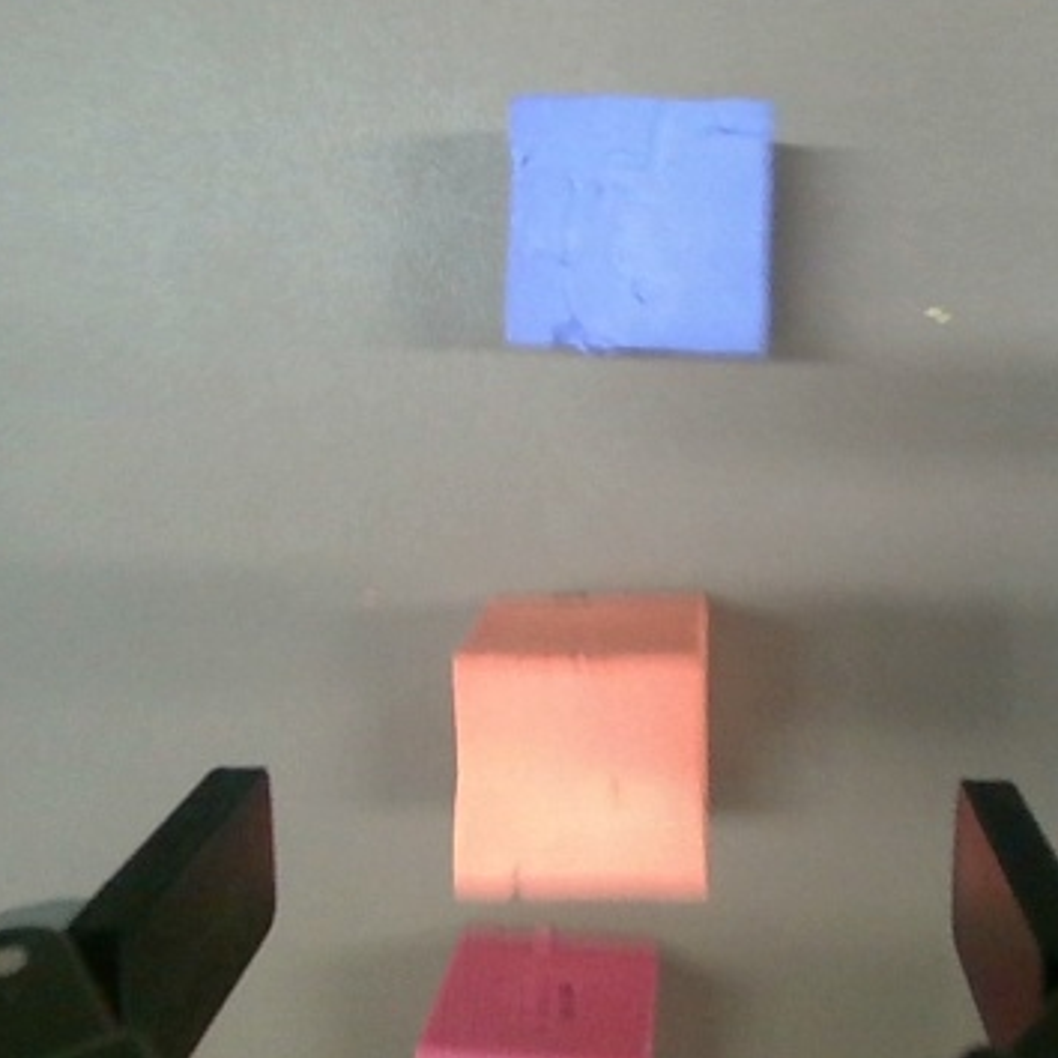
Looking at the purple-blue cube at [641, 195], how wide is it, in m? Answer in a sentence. Side to side, the width of the purple-blue cube at [641, 195] is about 0.061 meters.
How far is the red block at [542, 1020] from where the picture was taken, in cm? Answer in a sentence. The depth of the red block at [542, 1020] is 31.2 centimeters.
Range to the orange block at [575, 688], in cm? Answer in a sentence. The z-distance from the camera to the orange block at [575, 688] is 28.3 centimeters.
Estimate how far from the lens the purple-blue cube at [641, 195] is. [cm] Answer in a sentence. From the viewpoint of this photo, the purple-blue cube at [641, 195] is 27.3 centimeters away.
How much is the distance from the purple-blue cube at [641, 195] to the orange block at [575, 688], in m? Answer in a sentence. The distance of the purple-blue cube at [641, 195] from the orange block at [575, 688] is about 0.120 meters.
